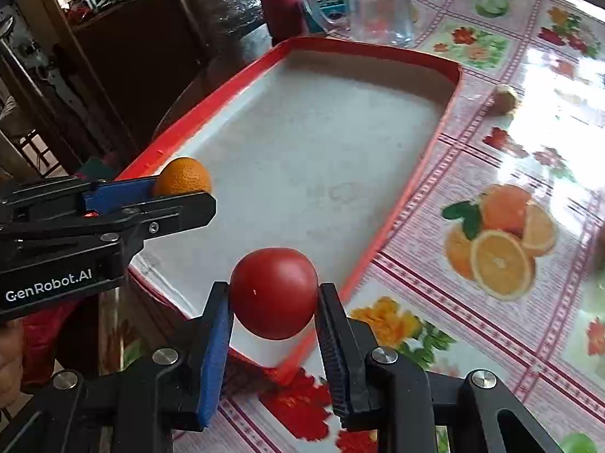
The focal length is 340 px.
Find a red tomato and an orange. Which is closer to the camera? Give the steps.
Red tomato: pixel (273, 286), depth ≈ 10.7 cm
Orange: pixel (502, 269), depth ≈ 16.7 cm
Comparison: 10.7 < 16.7
Closer to the camera: red tomato
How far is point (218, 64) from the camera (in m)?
0.54
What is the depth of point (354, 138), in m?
0.27
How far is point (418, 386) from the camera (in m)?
0.06
